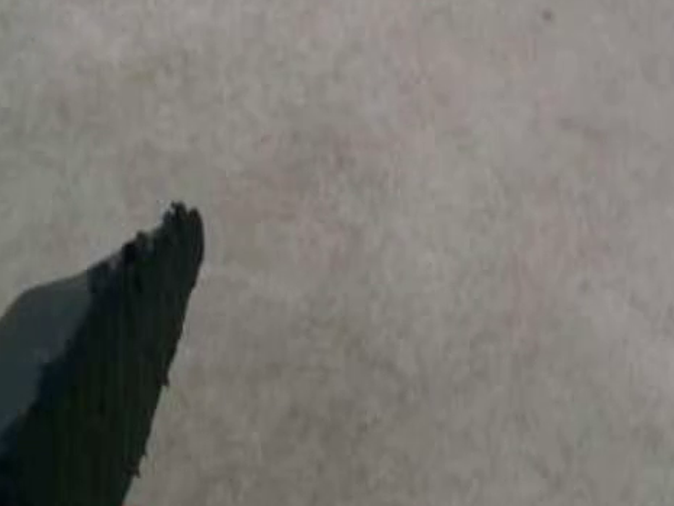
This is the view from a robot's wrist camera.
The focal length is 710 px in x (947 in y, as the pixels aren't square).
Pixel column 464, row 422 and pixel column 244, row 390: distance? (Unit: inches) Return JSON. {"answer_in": 5.4}
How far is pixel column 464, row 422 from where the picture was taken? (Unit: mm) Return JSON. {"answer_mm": 447}
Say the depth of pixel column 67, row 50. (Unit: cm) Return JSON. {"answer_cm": 61.3}
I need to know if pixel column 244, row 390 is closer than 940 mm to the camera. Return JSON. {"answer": true}
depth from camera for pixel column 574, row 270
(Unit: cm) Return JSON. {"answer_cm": 54.7}
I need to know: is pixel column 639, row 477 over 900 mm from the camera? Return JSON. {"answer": false}
